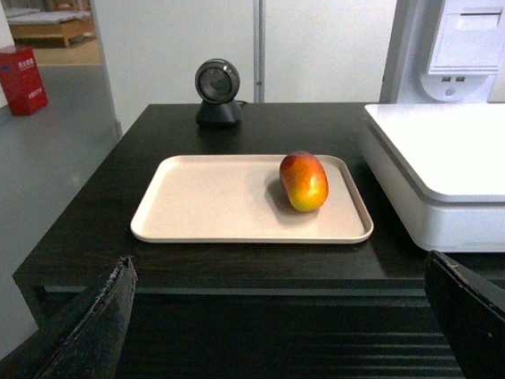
### Along the gripper's pointing direction, how far is the fingertip plane from the mango? Answer in a sentence.
The forward offset of the mango from the gripper's fingertips along the gripper's axis is 32.7 centimeters.

### How much left-right adjustment before the fingers are lined up with the mango? Answer in a sentence.
Compared with the fingertips, the mango sits off to the side by 6.8 centimeters right.

